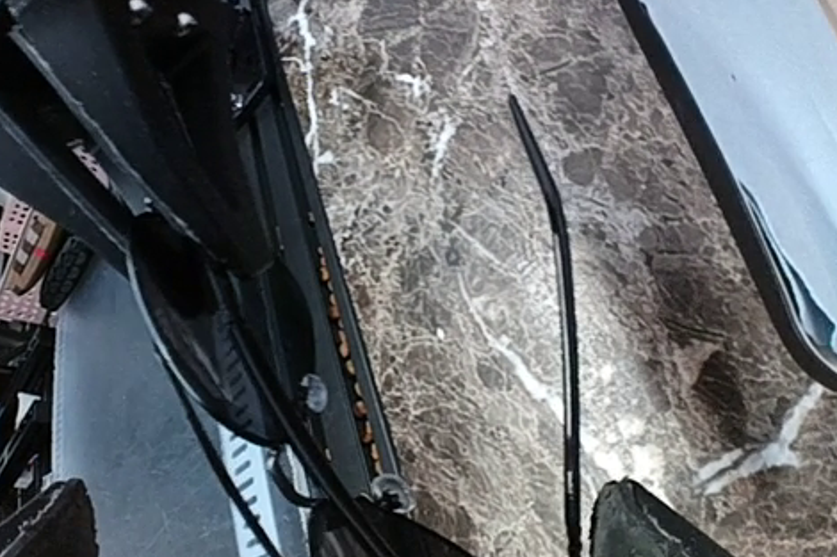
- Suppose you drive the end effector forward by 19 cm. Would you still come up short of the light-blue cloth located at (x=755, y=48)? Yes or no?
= no
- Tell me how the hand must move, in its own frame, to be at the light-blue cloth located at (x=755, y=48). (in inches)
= right 5.1, up 2.6 and forward 4.1
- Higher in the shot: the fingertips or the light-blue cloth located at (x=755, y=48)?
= the light-blue cloth located at (x=755, y=48)
